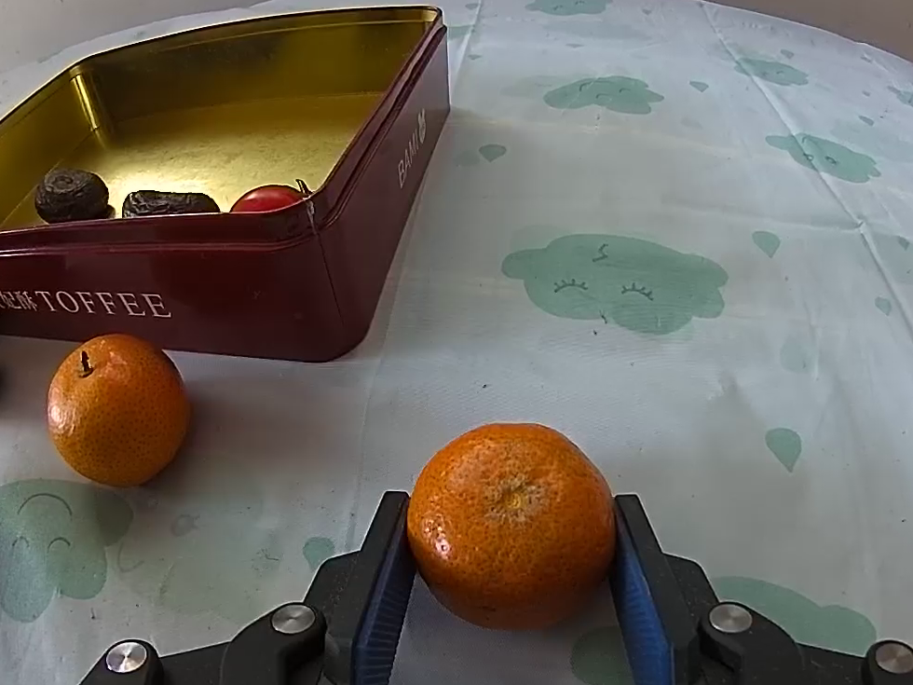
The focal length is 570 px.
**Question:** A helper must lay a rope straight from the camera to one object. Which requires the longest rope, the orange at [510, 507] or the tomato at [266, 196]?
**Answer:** The tomato

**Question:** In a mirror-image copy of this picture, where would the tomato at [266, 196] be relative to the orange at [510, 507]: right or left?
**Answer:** Right

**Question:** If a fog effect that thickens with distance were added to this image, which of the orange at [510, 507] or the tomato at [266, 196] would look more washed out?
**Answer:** The tomato

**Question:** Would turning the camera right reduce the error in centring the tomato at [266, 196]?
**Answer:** No

